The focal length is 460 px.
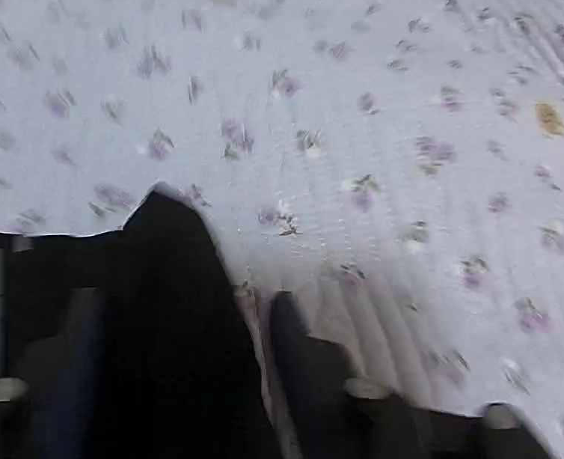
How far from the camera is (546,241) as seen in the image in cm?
13.2

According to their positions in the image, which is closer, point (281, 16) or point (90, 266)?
point (90, 266)

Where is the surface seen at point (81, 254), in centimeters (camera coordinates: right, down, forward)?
(-5.4, 0.8, 11.5)

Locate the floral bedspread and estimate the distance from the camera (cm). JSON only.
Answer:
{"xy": [339, 24], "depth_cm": 18.3}

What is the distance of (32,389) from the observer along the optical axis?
0.066 metres

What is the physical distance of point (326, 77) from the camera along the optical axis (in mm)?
162

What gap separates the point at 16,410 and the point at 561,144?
0.637 ft

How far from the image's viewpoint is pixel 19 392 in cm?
6.3

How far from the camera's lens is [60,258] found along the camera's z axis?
0.372 feet

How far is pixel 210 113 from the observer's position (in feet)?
0.481

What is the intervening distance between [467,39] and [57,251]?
0.193 metres

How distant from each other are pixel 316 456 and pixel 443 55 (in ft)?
0.553

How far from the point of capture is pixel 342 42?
0.176 meters

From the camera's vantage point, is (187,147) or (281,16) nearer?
(187,147)

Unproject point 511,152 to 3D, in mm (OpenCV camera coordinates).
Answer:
(86, -26, 152)

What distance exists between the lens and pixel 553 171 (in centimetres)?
14.9
